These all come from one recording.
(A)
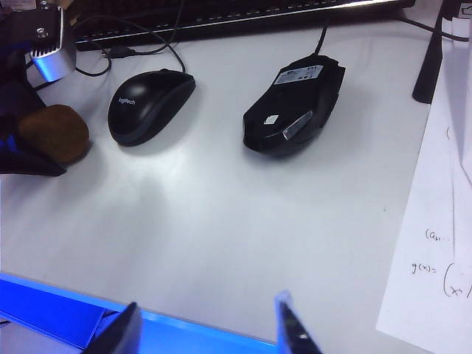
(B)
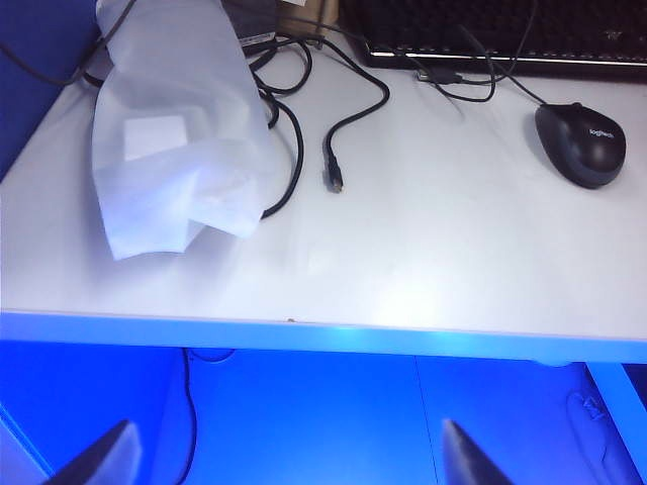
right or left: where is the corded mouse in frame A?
Left
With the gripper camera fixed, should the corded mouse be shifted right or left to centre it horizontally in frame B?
Left
